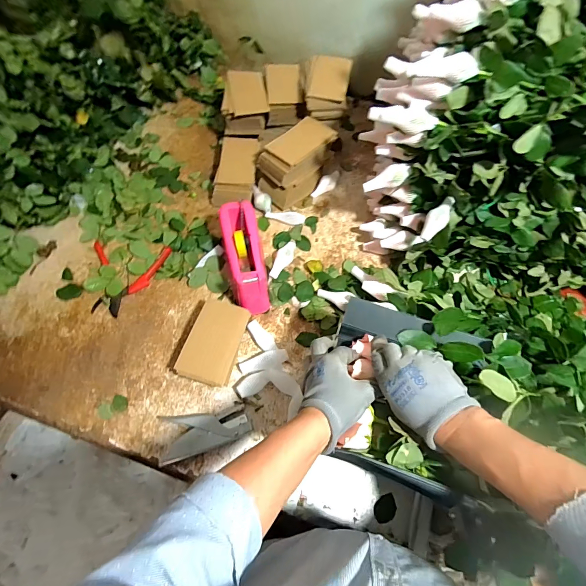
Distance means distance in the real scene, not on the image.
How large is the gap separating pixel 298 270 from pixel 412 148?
31.1 cm

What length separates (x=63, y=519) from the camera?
2.822 feet

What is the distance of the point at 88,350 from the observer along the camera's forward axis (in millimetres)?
627

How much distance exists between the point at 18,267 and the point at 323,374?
652 millimetres

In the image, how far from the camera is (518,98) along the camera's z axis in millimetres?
517

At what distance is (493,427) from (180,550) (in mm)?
309

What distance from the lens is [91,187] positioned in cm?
77.7

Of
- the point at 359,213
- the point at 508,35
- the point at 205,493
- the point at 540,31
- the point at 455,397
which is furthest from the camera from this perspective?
the point at 359,213

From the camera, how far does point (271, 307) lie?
2.241 feet

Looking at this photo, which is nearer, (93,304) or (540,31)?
(540,31)

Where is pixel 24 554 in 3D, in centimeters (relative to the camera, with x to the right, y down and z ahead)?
(-64.2, 62.5, 82.1)

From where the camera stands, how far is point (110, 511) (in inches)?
35.18

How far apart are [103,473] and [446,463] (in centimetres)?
88.0

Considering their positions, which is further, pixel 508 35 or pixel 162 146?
pixel 162 146

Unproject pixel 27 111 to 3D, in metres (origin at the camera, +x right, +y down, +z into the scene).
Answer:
(-0.538, -0.367, 0.695)

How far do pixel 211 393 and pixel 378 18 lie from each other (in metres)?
0.910

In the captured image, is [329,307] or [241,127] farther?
[241,127]

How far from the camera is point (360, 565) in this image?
0.315 m

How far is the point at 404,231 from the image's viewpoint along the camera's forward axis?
0.667 meters

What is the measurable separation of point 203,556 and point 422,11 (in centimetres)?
71.8

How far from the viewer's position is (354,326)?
1.608 feet

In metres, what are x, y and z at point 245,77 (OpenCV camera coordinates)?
(-0.115, -0.516, 0.822)

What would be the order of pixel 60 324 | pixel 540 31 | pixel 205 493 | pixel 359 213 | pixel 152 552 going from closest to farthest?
pixel 152 552, pixel 205 493, pixel 540 31, pixel 60 324, pixel 359 213
